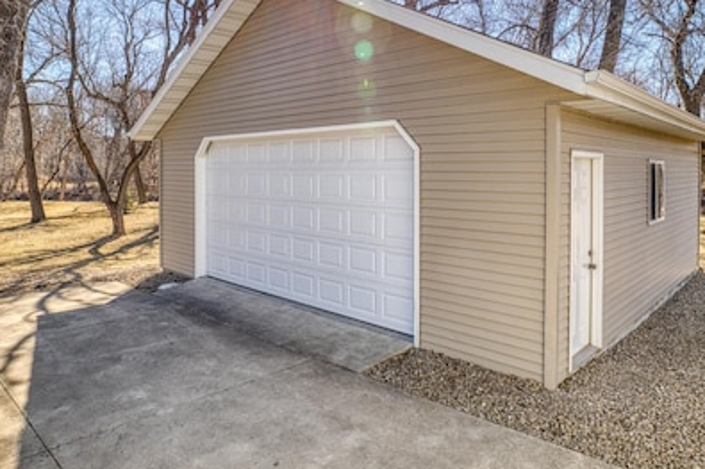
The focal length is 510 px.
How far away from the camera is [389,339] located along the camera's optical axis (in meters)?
5.53

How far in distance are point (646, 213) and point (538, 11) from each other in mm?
6833

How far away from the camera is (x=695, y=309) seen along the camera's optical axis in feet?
23.6

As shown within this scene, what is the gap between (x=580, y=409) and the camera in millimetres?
4071

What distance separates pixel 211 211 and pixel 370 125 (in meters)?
3.96

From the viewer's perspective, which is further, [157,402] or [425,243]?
[425,243]

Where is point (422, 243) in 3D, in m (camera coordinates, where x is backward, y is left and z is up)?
(-5.16, -0.72, -0.07)

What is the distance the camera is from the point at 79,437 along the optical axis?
149 inches

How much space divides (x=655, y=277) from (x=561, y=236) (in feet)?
12.7

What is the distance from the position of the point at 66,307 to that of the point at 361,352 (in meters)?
4.36

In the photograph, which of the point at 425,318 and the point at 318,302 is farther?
the point at 318,302

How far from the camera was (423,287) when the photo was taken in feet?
17.1

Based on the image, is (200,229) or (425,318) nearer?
(425,318)

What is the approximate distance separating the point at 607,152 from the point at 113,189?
29.8m

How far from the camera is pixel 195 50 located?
290 inches

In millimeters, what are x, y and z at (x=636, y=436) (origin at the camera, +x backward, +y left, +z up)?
(-3657, -2012, -1405)

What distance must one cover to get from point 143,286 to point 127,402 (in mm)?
4310

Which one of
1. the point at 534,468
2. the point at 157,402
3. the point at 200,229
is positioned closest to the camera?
the point at 534,468

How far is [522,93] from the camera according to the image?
4223 millimetres

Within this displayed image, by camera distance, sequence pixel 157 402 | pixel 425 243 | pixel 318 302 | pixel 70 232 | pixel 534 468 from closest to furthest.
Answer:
pixel 534 468
pixel 157 402
pixel 425 243
pixel 318 302
pixel 70 232

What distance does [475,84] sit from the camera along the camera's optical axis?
14.8 feet

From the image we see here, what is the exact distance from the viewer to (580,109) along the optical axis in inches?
176

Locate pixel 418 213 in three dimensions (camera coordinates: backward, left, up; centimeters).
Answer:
(-514, -69, 24)
